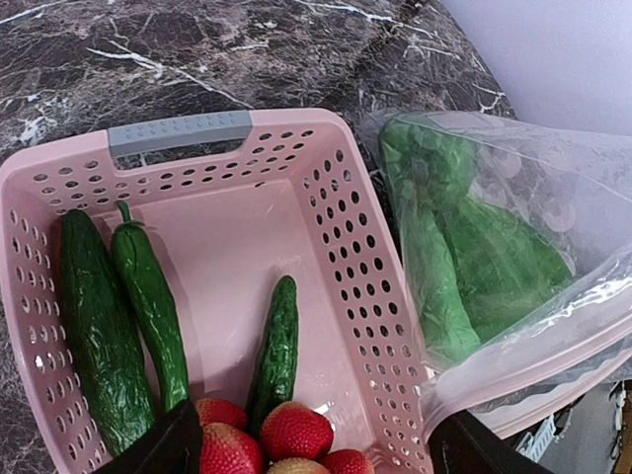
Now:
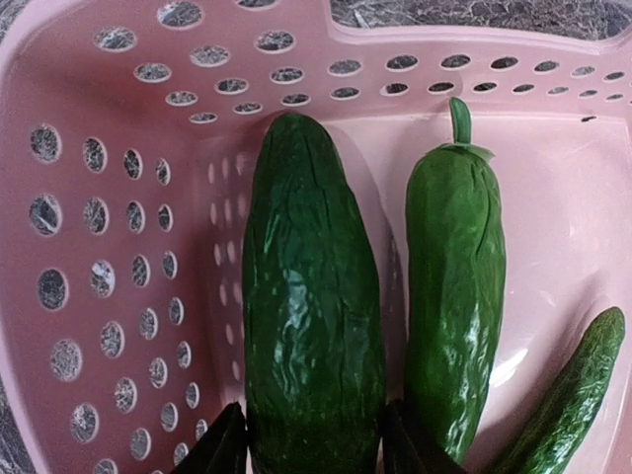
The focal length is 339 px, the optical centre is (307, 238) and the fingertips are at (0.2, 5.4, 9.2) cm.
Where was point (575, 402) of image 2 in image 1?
[274, 326]
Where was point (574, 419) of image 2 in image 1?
[277, 335]
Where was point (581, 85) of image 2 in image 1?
[237, 171]
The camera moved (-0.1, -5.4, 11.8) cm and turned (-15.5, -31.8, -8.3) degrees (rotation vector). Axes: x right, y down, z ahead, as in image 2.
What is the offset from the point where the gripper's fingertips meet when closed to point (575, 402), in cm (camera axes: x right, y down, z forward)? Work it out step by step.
In image 1: (274, 326)
Lens distortion: too large to triangulate
Estimated depth ≈ 8.3 cm
Right of the camera ≈ 9.4 cm
Down from the camera ≈ 5.8 cm
Offset = (right, down, depth) - fingertips = (9.4, 5.8, 8.3) - (0.2, 5.4, 9.2) = (9.2, 0.4, -0.9) cm
Between the fingers? no
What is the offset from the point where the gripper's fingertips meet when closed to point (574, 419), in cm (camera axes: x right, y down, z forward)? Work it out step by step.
In image 1: (277, 335)
Lens distortion: too large to triangulate
Estimated depth ≈ 8.1 cm
Right of the camera ≈ 9.4 cm
Down from the camera ≈ 6.4 cm
Offset = (right, down, depth) - fingertips = (9.4, 6.4, 8.1) - (0.2, 5.4, 9.2) = (9.2, 1.0, -1.1) cm
Between the fingers? no
